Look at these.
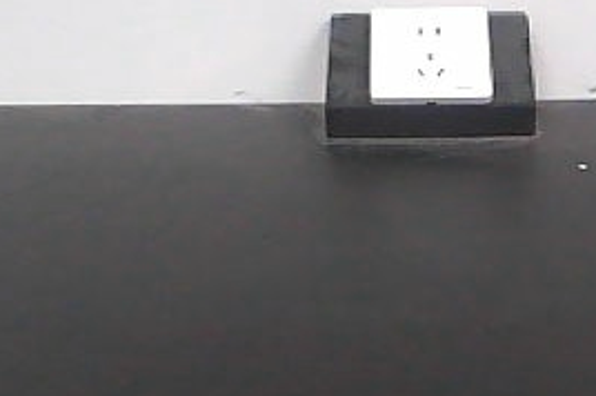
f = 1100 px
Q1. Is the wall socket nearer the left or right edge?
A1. Right

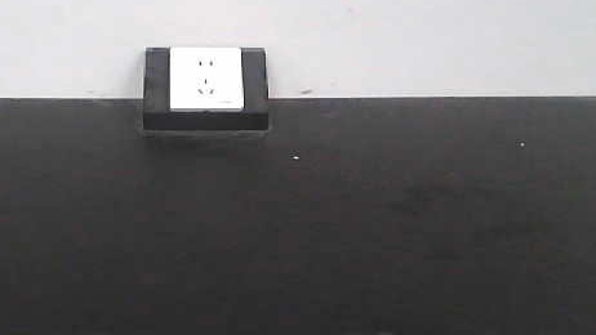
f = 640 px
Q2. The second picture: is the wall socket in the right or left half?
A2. Left

